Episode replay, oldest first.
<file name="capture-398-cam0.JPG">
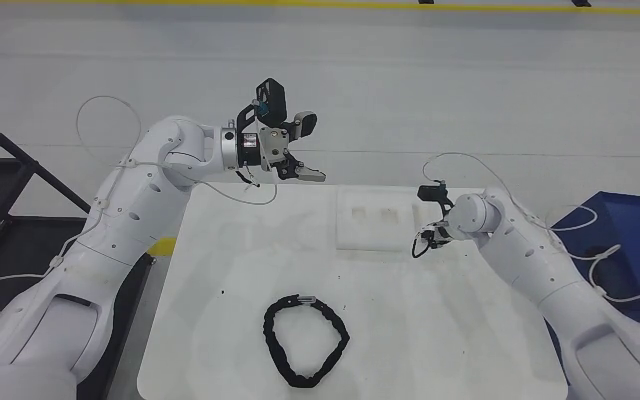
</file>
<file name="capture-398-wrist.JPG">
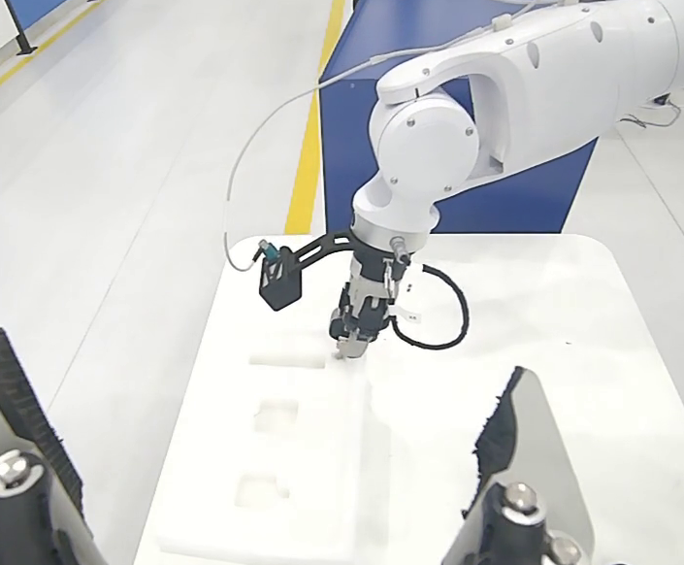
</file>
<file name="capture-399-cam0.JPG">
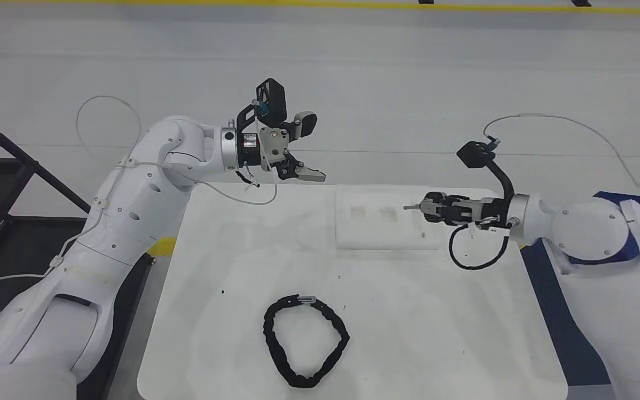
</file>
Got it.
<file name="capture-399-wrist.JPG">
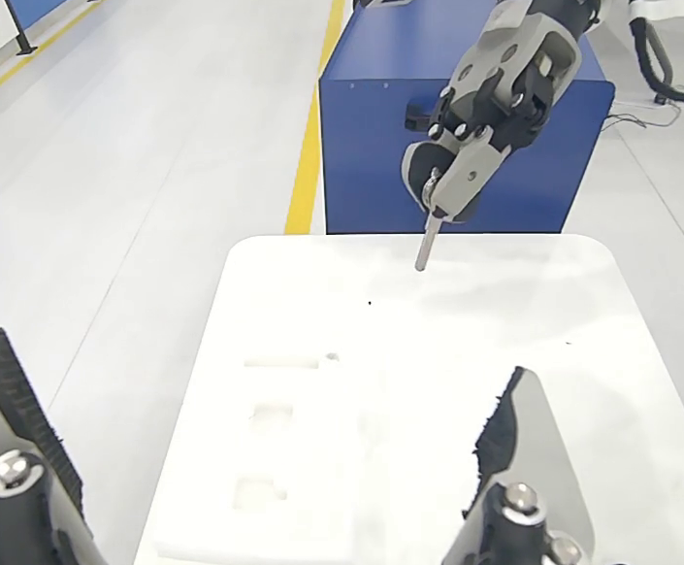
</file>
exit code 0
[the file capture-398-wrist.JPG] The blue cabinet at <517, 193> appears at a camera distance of 81.2 centimetres.
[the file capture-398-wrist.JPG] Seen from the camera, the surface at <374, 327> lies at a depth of 49.7 centimetres.
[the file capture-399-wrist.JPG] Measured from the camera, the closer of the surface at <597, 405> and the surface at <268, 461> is the surface at <268, 461>.
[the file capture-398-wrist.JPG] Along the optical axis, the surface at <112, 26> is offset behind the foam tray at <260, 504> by 336.6 centimetres.
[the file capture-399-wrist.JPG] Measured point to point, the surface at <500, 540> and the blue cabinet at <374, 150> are 76.7 centimetres apart.
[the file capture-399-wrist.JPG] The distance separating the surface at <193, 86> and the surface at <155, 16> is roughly 161.1 centimetres.
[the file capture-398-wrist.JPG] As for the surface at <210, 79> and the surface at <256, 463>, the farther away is the surface at <210, 79>.
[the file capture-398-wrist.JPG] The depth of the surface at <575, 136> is 39.8 centimetres.
